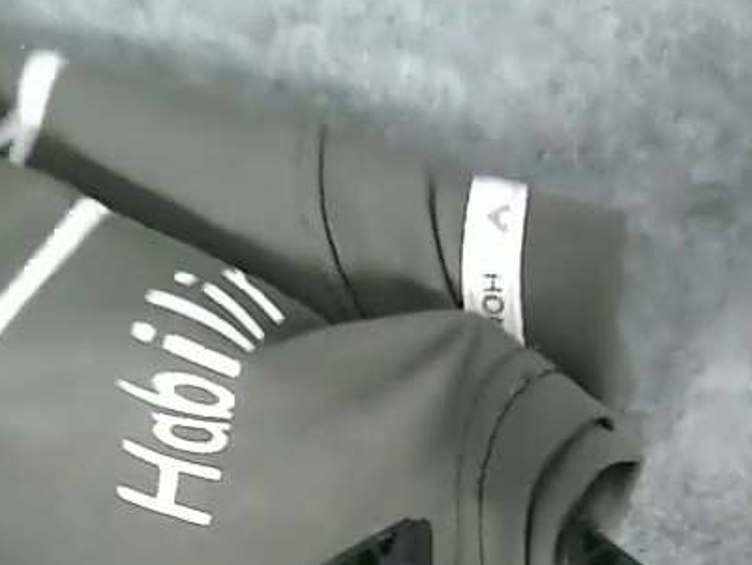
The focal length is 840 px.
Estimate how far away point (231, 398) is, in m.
0.146
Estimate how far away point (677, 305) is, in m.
0.171
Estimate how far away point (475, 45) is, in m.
0.157
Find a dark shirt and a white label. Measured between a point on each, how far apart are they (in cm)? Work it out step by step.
Dark shirt: at (158, 430), depth ≈ 14.9 cm
White label: at (494, 248), depth ≈ 15.0 cm
Offset across the image ≈ 6.7 cm
Depth offset = 15.0 − 14.9 = 0.1 cm
Distance = √(offset across the image² + depth offset²) = √(6.7² + 0.1²) = 6.7 cm
